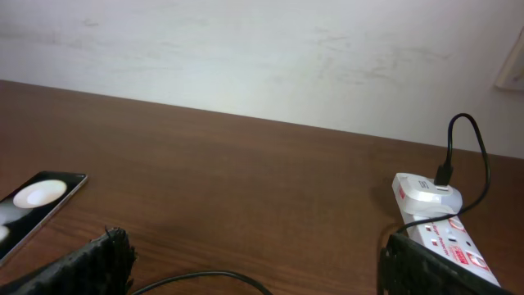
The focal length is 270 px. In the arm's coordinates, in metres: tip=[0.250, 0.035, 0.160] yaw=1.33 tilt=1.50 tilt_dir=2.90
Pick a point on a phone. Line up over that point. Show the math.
Phone: pixel (29, 205)
Spot straight below the gripper: below the picture
Gap right in the picture ≈ -0.278 m
Gap up in the picture ≈ 0.183 m
Picture right, in the arm's axes = (cos(yaw), sin(yaw)) = (cos(1.33), sin(1.33)) = (0.238, 0.971)
Picture up, in the arm's axes = (-sin(yaw), cos(yaw)) = (-0.971, 0.238)
Move = gap right * picture right + gap up * picture up = -0.278 * (0.238, 0.971) + 0.183 * (-0.971, 0.238) = (-0.244, -0.226) m
Target = tip + move = (0.250, 0.035) + (-0.244, -0.226) = (0.006, -0.191) m
Distance to move = sqrt((-0.244)^2 + (-0.226)^2) = 0.333 m
Lined up already (within 0.02 m)? 0.333 >= 0.02, so no
